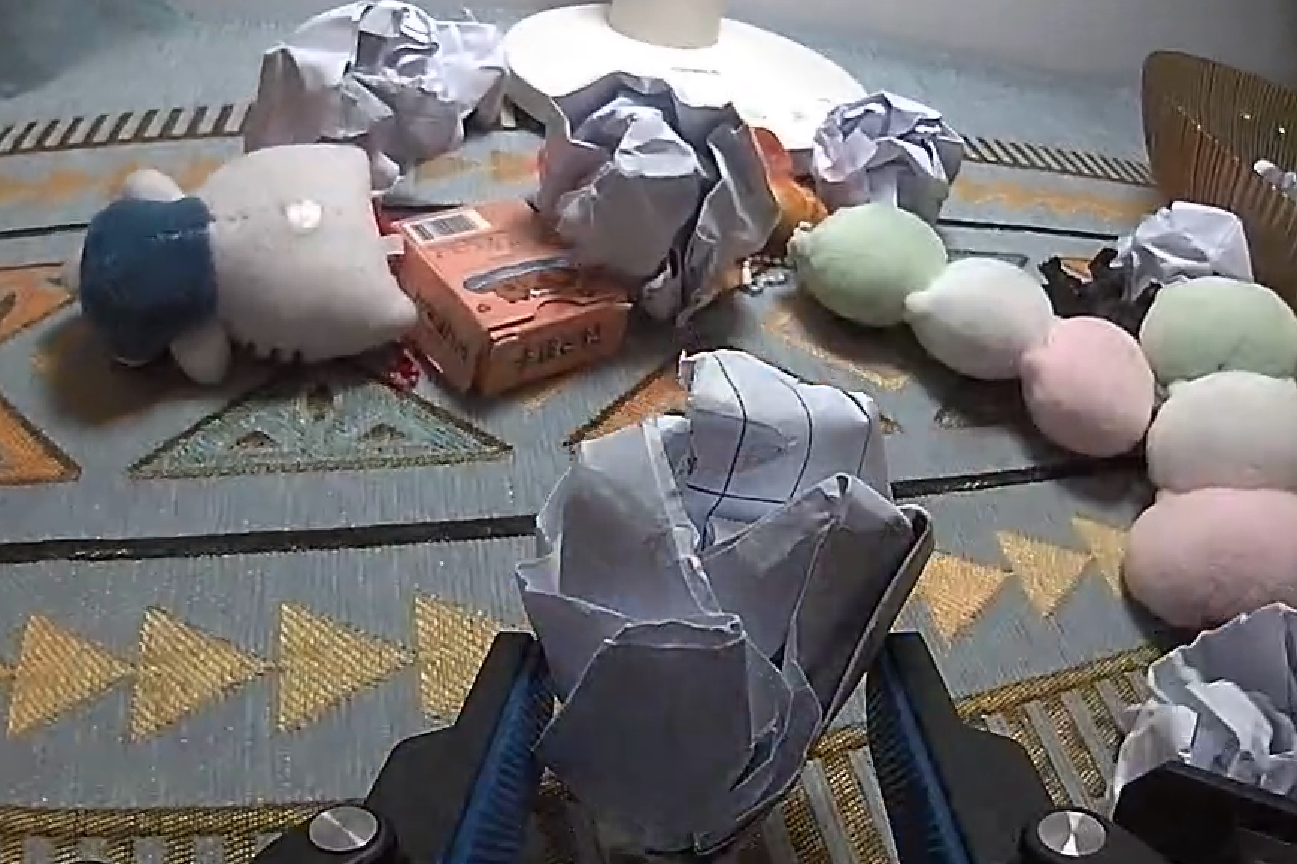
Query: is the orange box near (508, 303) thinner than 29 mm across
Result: no
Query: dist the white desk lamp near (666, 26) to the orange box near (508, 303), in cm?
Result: Best guess: 21.6 cm.
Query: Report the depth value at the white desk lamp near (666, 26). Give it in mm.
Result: Maybe 367 mm.
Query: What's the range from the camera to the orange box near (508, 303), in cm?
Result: It's roughly 20.6 cm from the lens.
